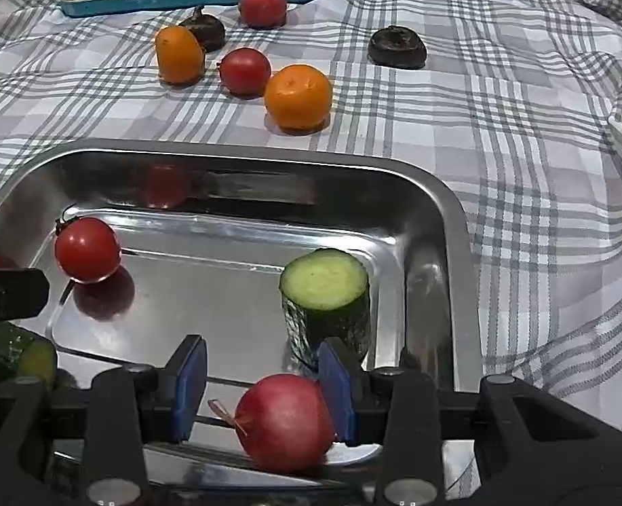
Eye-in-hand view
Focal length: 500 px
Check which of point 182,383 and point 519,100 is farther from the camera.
point 519,100
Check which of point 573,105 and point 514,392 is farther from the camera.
point 573,105
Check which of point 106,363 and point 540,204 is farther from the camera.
point 540,204
